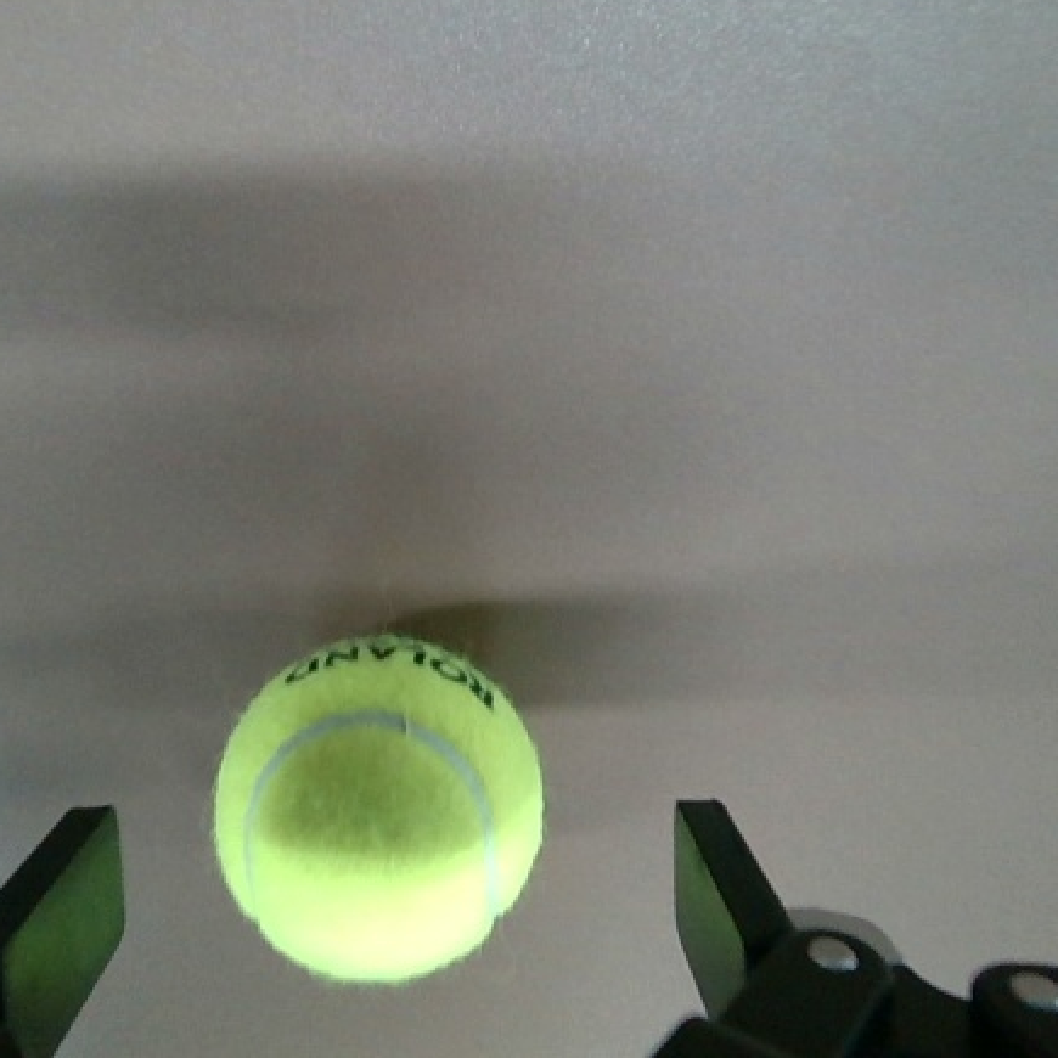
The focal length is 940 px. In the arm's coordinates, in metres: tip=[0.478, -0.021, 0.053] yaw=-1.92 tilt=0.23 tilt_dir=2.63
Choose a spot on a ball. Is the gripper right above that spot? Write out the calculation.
Ball: pixel (378, 803)
Spot straight below the gripper: (400, 803)
Gap right in the image ≈ -0.004 m
Gap up in the image ≈ 0.000 m
Image right, in the arm's axes = (cos(yaw), sin(yaw)) = (cos(-1.92), sin(-1.92)) = (-0.342, -0.940)
Image up, in the arm's axes = (-sin(yaw), cos(yaw)) = (0.940, -0.342)
Move = gap right × image right + gap up × image up = -0.004 × (-0.342, -0.940) + 0.000 × (0.940, -0.342) = (0.001, 0.004) m
Target = tip + move = (0.478, -0.021) + (0.001, 0.004) = (0.479, -0.017) m
Length of the move = √(0.001² + 0.004²) = 0.004 m
Lined up (within 0.02 m)? 0.004 < 0.02, so yes
